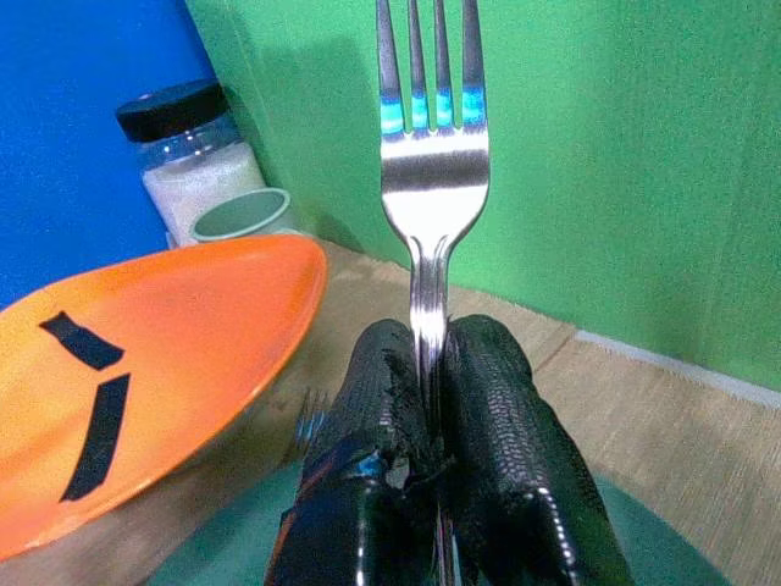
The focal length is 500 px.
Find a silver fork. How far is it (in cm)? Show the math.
Position in the image: (435, 170)
Edge pixels: (388, 219), (476, 217)
Size in pixels = √((476 - 388)² + (219 - 217)²) = 88 px
Physical size ≈ 2.0 cm
Distance from the camera = focal length · physical size / size in pixels = 500 · 2.0 / 88 = 11.4 cm
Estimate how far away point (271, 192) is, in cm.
39.9
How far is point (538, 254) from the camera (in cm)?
29.1
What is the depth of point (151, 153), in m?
0.426
